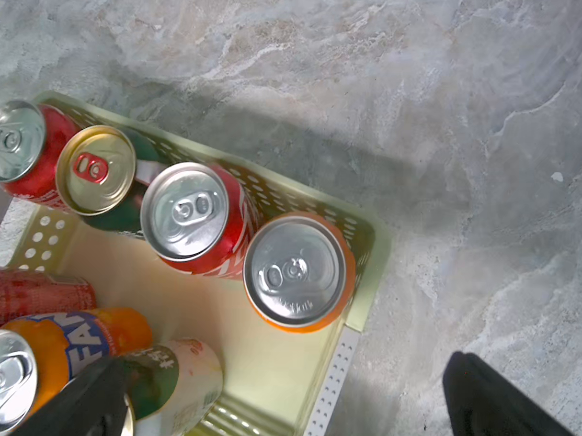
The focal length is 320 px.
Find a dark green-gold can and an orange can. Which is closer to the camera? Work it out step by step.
Dark green-gold can: at (108, 160), depth ≈ 19.9 cm
Orange can: at (300, 265), depth ≈ 17.3 cm
Compare the depths: 17.3 < 19.9
Closer to the camera: orange can
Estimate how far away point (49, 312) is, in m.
0.25
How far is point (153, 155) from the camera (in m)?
0.21
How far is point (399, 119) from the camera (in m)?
0.31
